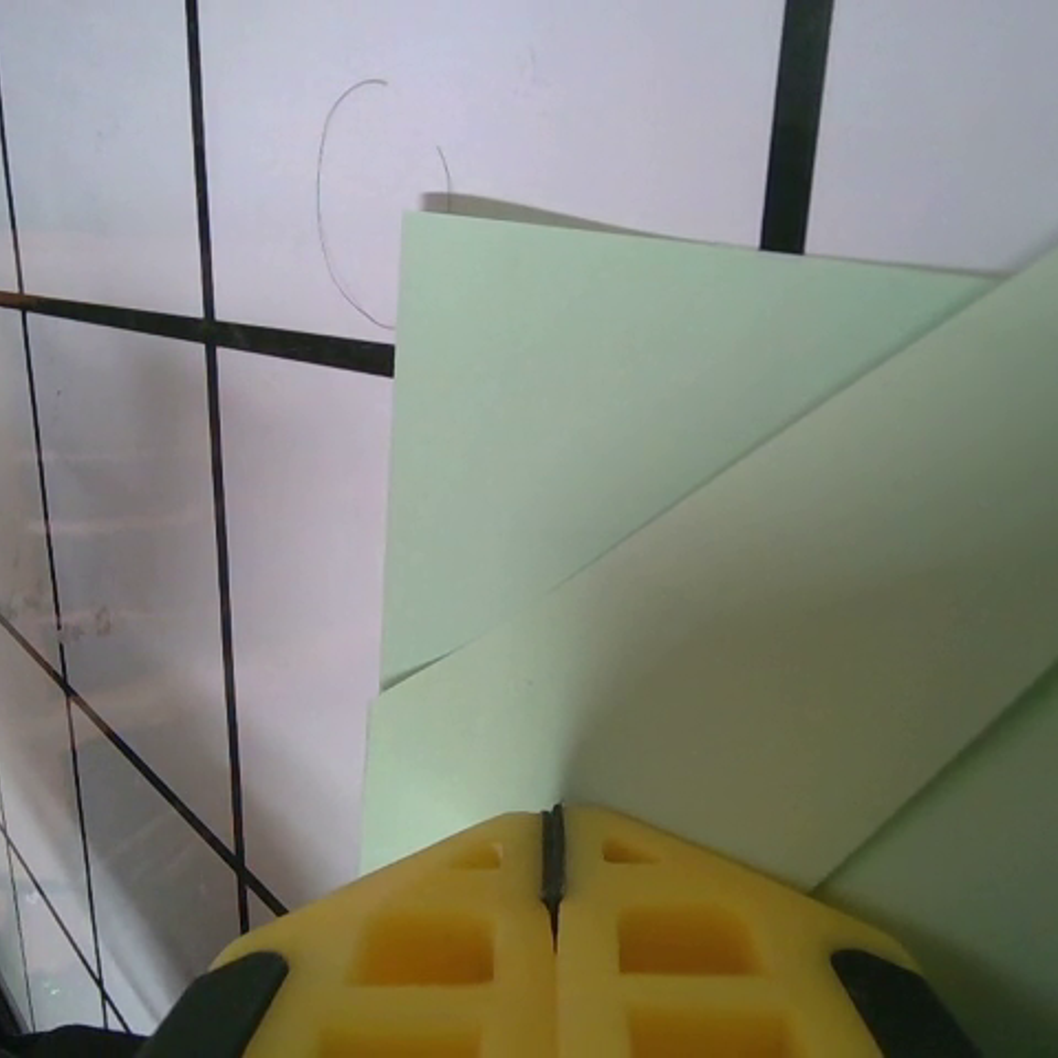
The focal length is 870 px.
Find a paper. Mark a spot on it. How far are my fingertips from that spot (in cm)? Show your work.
Where the fingertips would meet: pixel (556, 859), depth: about 9.3 cm
Paper: pixel (765, 671), depth: about 7.5 cm
Forward = object depth - fingertip depth = 7.5 - 9.3 = -1.8 cm
Right of the fingertips: about 1.8 cm
Down from the fingertips: about -2.3 cm
Straight-line distance = sqrt(forward^2 + right^2 + down^2) = sqrt((-1.8)^2 + 1.8^2 + (-2.3)^2) = 3.4 cm
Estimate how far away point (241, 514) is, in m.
0.14
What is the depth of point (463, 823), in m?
0.11
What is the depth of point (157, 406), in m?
0.16
